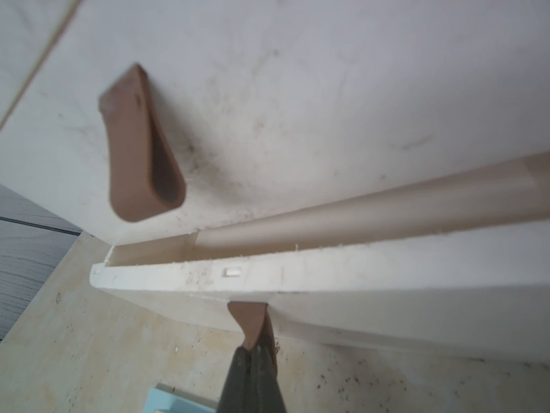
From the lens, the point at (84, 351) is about 8.7 in away.
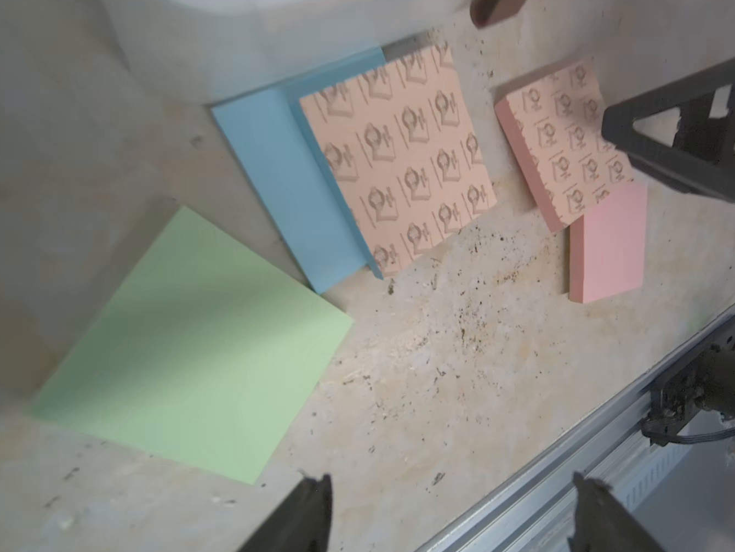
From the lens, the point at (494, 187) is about 8.1 in away.
